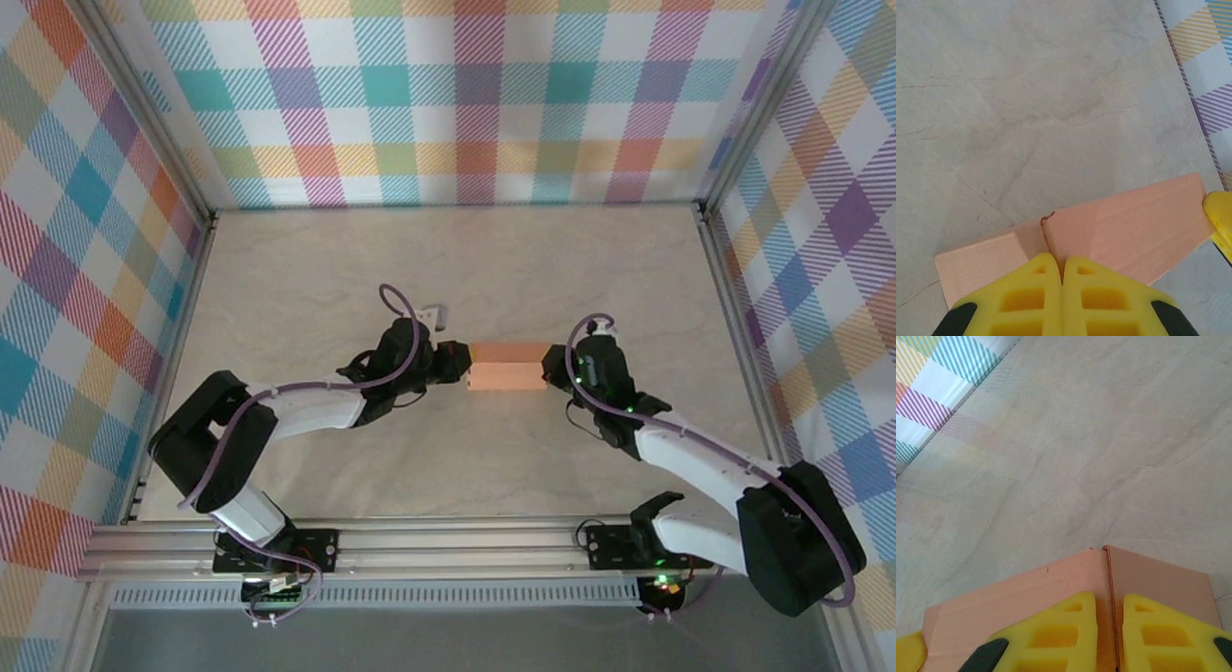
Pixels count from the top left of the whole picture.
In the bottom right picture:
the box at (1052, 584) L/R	Left
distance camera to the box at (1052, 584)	105 mm
